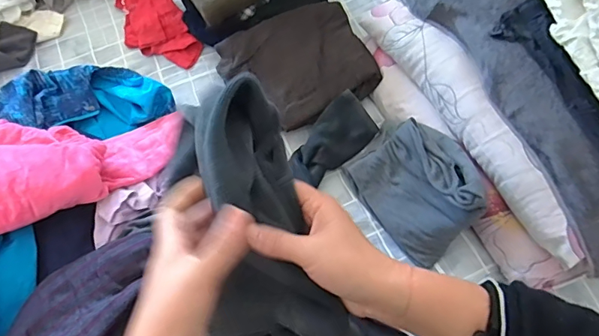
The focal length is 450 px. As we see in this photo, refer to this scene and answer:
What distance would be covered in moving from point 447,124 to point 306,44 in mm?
350

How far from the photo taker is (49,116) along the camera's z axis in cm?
92.0

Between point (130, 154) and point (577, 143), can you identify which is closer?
point (577, 143)

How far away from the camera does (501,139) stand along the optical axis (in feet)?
2.610

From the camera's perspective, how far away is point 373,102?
3.359 ft

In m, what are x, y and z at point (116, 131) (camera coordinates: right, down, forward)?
(-0.404, -0.081, 0.977)

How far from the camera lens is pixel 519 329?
303mm

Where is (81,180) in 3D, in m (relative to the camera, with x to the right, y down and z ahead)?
(-0.381, 0.021, 0.777)

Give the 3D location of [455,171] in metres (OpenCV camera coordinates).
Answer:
(0.274, 0.004, 0.820)

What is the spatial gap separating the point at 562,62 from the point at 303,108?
0.469 metres

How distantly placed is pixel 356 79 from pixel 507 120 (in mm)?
319

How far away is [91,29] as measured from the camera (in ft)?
3.641

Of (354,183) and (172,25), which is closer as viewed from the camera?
(354,183)

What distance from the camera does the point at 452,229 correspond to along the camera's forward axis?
0.835 m

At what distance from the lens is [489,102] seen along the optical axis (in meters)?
0.817

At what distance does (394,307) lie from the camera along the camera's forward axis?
1.068 feet

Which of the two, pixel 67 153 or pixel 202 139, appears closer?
pixel 202 139

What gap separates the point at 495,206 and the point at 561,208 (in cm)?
10.7

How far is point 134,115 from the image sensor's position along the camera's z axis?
3.161ft

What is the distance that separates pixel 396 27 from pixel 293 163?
35.5 cm

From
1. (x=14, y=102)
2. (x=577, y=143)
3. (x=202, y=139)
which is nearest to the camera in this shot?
(x=202, y=139)

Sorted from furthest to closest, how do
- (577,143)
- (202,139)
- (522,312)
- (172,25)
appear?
(172,25) > (577,143) > (202,139) > (522,312)

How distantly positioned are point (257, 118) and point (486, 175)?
22.98 inches
